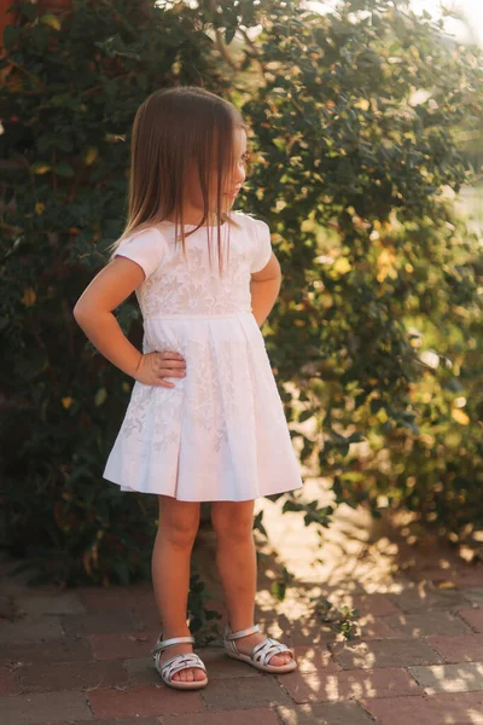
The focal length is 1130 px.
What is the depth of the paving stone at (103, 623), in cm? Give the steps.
Endpoints: (62, 625), (134, 621)
Real size: about 21.8 cm
Apparent size = sqrt((134 - 62)^2 + (625 - 621)^2) = 72 px
Depth = focal length * real size / apparent size = 1130 * 21.8 / 72 = 342.1 cm
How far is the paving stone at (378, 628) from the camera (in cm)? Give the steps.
Endpoints: (359, 622), (404, 622)
Real size: about 13.7 cm
Apparent size = 404 - 359 = 45 px
Depth = focal length * real size / apparent size = 1130 * 13.7 / 45 = 344.0 cm
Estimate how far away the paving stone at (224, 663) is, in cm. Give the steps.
Endpoints: (207, 674), (262, 672)
Real size: about 14.9 cm
Apparent size = sqrt((262 - 207)^2 + (674 - 672)^2) = 55 px
Depth = focal length * real size / apparent size = 1130 * 14.9 / 55 = 306.1 cm
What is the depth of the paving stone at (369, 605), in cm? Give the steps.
Endpoints: (349, 606), (394, 604)
Real size: about 14.6 cm
Apparent size = sqrt((394 - 349)^2 + (606 - 604)^2) = 45 px
Depth = focal length * real size / apparent size = 1130 * 14.6 / 45 = 366.6 cm
